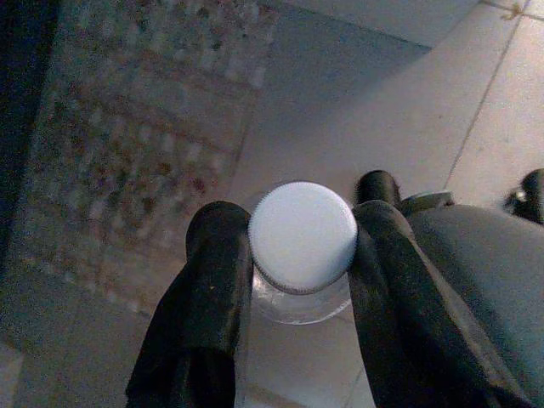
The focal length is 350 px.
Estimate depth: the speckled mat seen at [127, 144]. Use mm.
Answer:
About 649 millimeters.
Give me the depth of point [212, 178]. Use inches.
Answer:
About 25.0 inches.
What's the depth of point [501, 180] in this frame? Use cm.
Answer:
About 56.9 centimeters.
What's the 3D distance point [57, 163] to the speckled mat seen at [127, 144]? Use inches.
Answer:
About 6.2 inches.
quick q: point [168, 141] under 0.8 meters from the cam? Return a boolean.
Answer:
True
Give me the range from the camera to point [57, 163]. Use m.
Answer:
About 0.675 meters.
